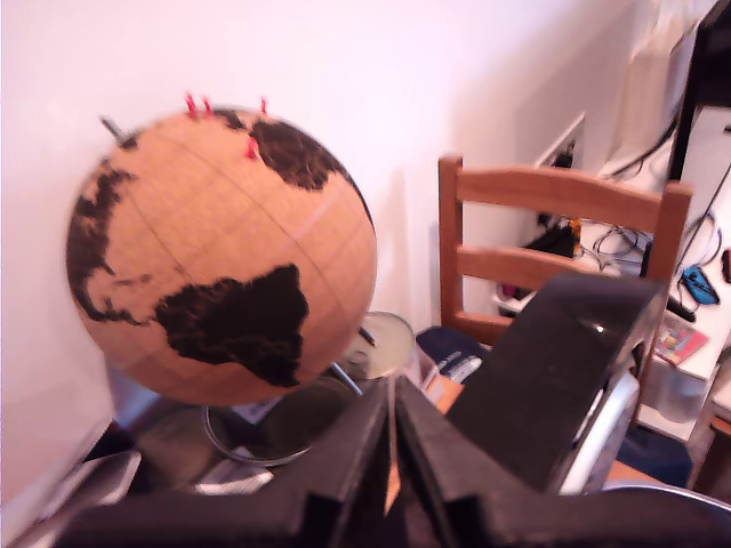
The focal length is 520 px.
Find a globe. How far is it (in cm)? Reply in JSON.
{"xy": [223, 252], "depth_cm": 31.6}
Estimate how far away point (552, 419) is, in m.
0.15
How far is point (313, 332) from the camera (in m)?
0.36
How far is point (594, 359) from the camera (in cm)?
16.6
